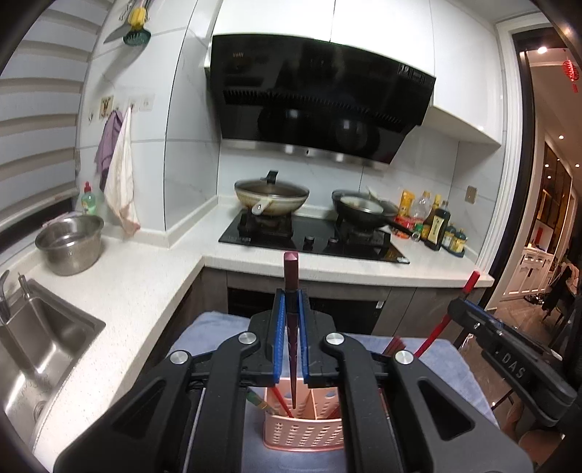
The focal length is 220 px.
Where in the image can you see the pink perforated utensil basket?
[306, 432]

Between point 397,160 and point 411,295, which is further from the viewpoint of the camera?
point 397,160

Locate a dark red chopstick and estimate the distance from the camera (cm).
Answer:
[291, 276], 11.5 cm

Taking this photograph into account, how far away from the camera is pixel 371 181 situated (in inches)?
46.52

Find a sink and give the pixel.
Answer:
(32, 349)

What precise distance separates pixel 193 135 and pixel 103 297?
2.138 feet

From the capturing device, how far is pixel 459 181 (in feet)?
3.591

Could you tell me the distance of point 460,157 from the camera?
1.065 meters

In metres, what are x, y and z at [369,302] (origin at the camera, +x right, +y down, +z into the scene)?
(0.293, 0.250, 0.783)

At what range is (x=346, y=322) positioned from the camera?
819 millimetres

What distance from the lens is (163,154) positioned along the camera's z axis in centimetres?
57.2

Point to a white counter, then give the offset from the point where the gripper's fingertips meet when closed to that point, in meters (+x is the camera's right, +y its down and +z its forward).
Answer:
[146, 276], offset (-0.400, 0.077, 0.386)

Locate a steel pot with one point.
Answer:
(69,238)

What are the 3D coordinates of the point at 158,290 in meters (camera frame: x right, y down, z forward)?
(-0.334, 0.137, 0.477)

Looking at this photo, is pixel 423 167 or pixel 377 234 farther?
pixel 423 167

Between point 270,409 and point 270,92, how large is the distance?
0.934 m

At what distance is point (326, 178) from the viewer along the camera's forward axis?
3.871 ft

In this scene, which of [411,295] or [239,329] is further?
[411,295]

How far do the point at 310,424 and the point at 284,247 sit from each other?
65.4 centimetres

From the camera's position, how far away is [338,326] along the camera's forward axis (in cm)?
82.6

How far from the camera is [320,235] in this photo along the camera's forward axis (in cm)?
96.7

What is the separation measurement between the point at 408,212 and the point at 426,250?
0.946 feet
